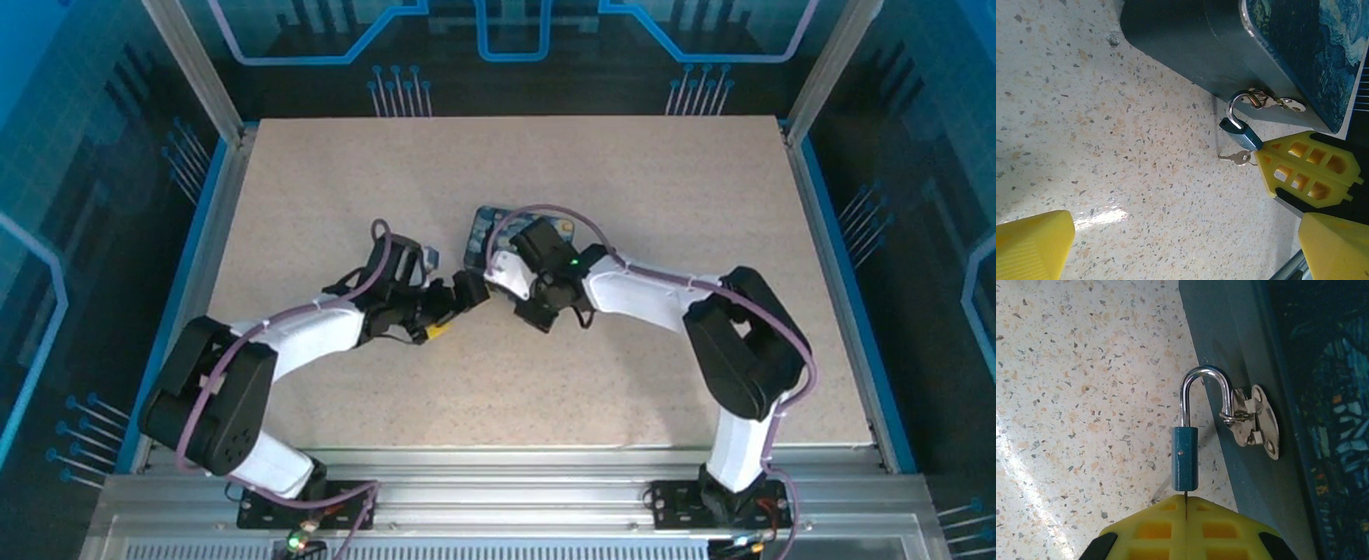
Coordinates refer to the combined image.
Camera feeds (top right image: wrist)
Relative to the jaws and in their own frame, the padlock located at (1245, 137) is 4 centimeters right, 1 centimeter up and 7 centimeters forward.
